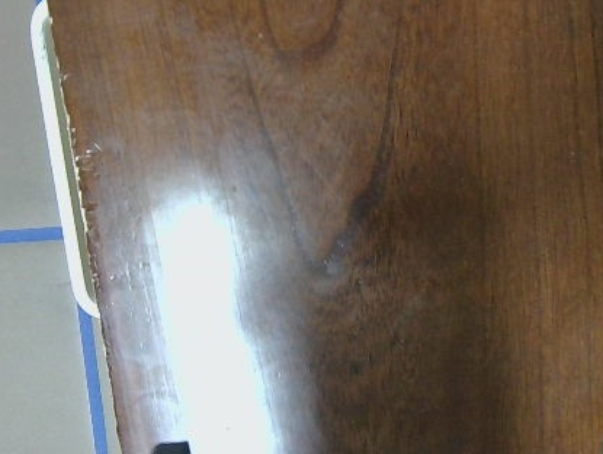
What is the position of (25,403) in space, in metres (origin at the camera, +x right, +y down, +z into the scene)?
(-0.216, 0.138, 0.544)

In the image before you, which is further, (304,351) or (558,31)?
(304,351)

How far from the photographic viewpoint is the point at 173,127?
27.9 centimetres

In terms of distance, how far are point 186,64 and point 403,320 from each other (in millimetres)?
139

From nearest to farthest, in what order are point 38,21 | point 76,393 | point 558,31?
point 558,31, point 38,21, point 76,393

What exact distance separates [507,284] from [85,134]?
18.6cm

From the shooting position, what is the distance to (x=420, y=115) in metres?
0.27

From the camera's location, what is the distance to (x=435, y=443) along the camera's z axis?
29.2 centimetres

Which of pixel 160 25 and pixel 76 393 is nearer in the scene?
pixel 160 25

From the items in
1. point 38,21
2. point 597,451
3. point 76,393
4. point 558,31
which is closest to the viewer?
point 558,31

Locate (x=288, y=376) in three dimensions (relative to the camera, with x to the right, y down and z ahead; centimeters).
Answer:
(-0.5, 6.4, 29.2)

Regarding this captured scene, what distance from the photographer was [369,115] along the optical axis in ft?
0.89

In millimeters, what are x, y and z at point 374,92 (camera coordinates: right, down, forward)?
(29, -54, 269)

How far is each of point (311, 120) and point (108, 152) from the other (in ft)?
0.28

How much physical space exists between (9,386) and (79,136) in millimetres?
335

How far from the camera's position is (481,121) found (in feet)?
0.88

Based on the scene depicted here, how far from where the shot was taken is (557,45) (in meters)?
0.26

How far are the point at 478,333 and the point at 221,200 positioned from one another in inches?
4.80

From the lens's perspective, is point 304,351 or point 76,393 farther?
point 76,393

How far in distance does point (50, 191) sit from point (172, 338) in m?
0.27

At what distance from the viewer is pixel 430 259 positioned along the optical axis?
278 millimetres

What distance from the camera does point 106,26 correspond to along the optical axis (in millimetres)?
275

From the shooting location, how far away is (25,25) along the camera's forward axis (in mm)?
506
